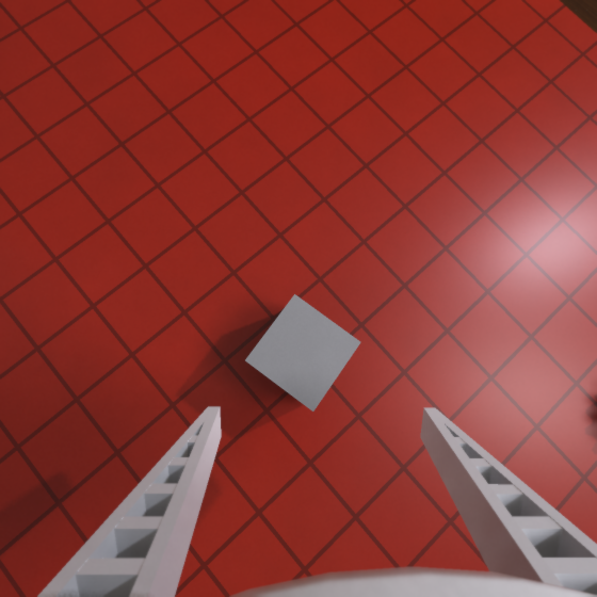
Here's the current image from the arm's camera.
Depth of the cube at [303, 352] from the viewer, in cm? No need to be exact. 16 cm
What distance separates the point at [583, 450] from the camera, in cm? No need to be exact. 19 cm
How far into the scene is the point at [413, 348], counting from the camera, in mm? 195 mm
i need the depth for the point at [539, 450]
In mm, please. 188 mm
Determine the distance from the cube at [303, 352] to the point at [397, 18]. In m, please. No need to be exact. 0.23 m
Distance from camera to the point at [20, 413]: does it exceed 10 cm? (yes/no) yes
